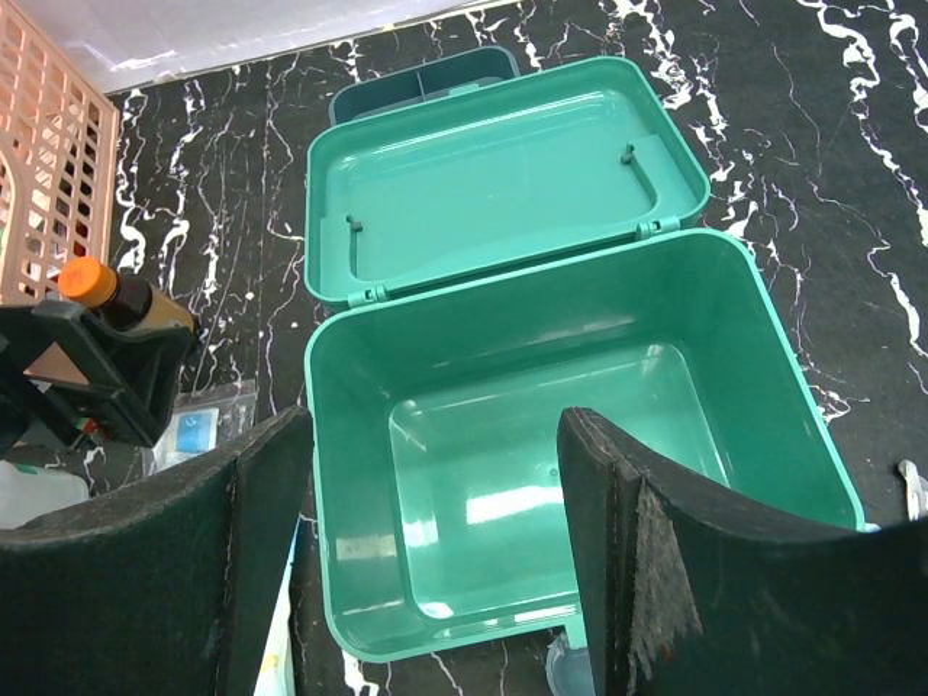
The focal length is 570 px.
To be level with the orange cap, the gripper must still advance 0.177m.
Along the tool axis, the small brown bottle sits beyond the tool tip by 0.183m.
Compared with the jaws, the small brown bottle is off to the left.
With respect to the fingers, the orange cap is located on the left.
